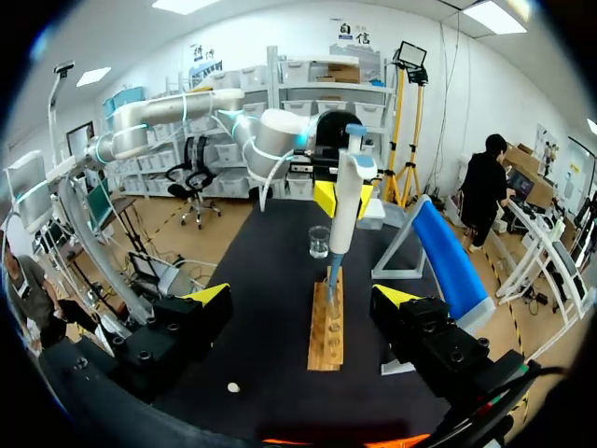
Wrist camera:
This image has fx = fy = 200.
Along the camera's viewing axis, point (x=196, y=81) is 1957 mm out.
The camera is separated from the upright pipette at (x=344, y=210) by 196 mm.
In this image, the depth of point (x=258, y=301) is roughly 479 mm.
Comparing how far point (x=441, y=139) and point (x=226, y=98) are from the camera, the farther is point (x=441, y=139).
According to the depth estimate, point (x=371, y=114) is 1592 mm from the camera.
